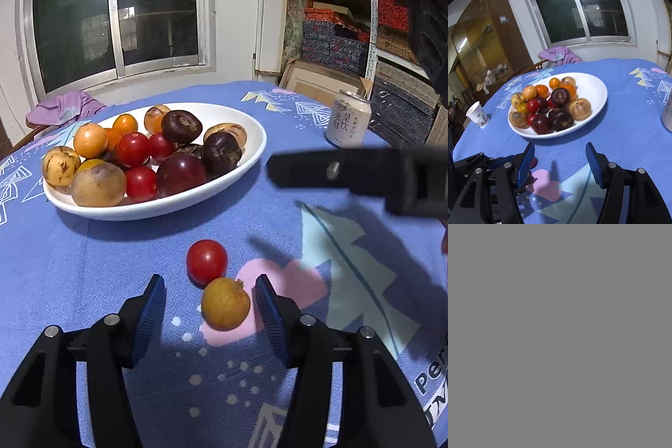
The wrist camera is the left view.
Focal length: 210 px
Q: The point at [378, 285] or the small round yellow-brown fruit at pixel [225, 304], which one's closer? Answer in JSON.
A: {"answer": "small round yellow-brown fruit at pixel [225, 304]"}
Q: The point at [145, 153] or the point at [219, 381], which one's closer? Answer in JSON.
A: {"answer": "point at [219, 381]"}
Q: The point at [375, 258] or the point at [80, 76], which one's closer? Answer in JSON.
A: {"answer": "point at [375, 258]"}
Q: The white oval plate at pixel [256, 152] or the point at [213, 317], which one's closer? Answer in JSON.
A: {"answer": "point at [213, 317]"}
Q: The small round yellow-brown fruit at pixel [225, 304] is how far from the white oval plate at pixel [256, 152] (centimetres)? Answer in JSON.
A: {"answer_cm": 12.8}
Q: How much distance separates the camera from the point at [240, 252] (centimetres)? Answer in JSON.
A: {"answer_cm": 15.3}
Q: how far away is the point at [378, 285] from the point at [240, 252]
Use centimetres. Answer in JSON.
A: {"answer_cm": 11.9}
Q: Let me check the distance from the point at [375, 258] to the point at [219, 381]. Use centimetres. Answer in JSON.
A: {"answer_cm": 15.7}
